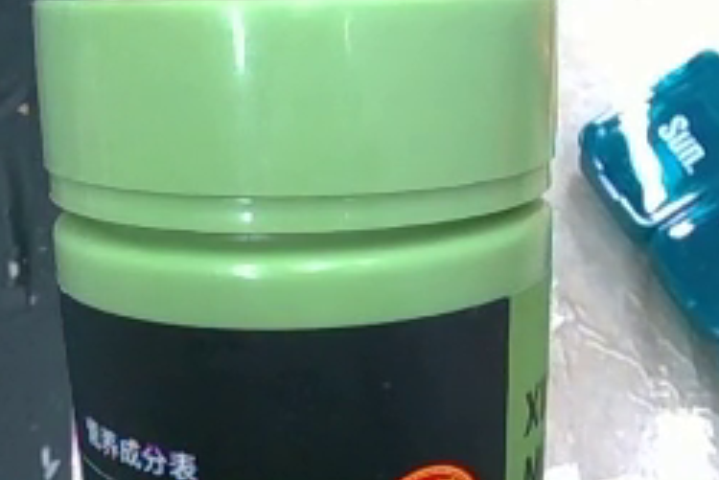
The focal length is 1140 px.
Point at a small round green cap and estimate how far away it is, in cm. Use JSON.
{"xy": [381, 110], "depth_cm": 8.9}
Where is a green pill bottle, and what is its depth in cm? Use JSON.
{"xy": [297, 182], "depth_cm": 9.0}
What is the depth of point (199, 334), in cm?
9.6
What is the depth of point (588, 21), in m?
0.285
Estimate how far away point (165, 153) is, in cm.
9.1
